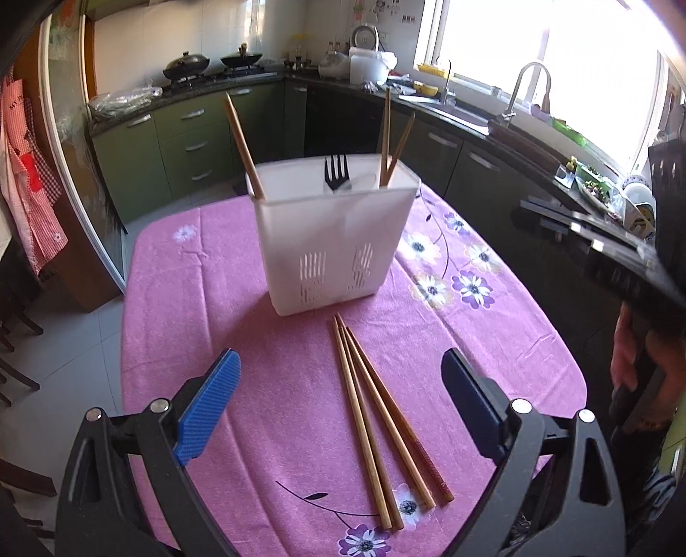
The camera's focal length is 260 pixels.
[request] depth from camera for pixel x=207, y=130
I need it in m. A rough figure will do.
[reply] Pixel x=207, y=130 sits about 1.28 m away.
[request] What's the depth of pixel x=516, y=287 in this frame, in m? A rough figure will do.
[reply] Depth: 0.37 m.
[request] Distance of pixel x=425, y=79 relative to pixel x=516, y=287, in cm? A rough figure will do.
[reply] Approximately 148 cm.
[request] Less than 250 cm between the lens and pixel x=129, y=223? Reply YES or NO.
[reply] YES
